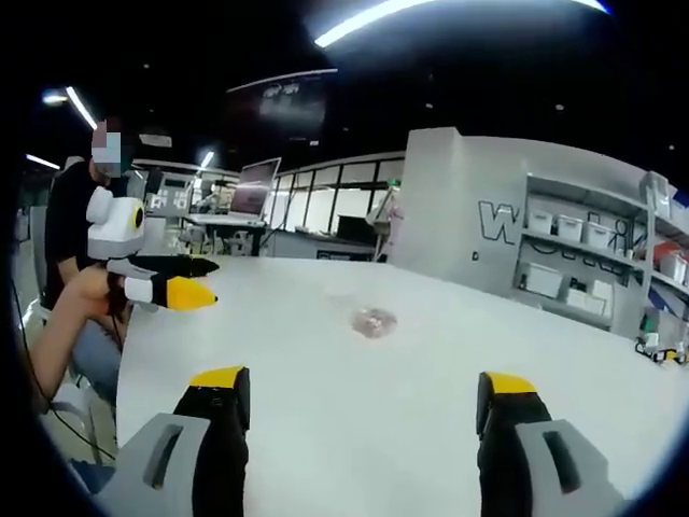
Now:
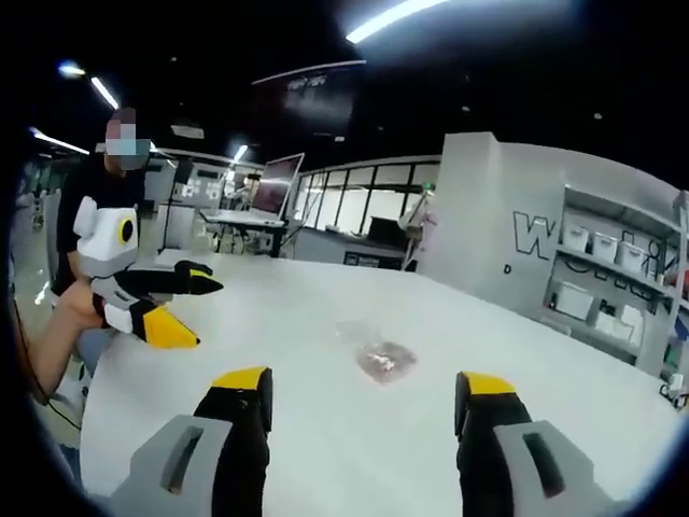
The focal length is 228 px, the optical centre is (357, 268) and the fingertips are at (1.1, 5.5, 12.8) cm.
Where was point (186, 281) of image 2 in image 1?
[188, 265]
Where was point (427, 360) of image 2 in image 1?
[412, 336]
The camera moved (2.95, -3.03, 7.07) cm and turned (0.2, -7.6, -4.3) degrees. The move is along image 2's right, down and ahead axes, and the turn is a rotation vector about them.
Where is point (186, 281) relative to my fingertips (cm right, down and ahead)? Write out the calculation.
Same point in image 1: (188, 265)
Lens distortion: too large to triangulate
Estimated depth ≈ 22.1 cm
Right of the camera ≈ -20.9 cm
Down from the camera ≈ 1.6 cm
Offset = (right, down, depth) − fingertips = (-20.9, 1.6, 22.1) − (1.1, 5.5, 12.8) = (-22.0, -3.9, 9.3) cm
If I closed now, would that point be between the fingertips? no
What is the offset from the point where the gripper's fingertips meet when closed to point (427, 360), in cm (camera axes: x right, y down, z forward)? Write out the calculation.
Same point in image 1: (412, 336)
Lens distortion: too large to triangulate
Estimated depth ≈ 33.6 cm
Right of the camera ≈ 11.5 cm
Down from the camera ≈ 14.9 cm
Offset = (right, down, depth) − fingertips = (11.5, 14.9, 33.6) − (1.1, 5.5, 12.8) = (10.4, 9.4, 20.8) cm
If I closed now, would that point be between the fingertips? no
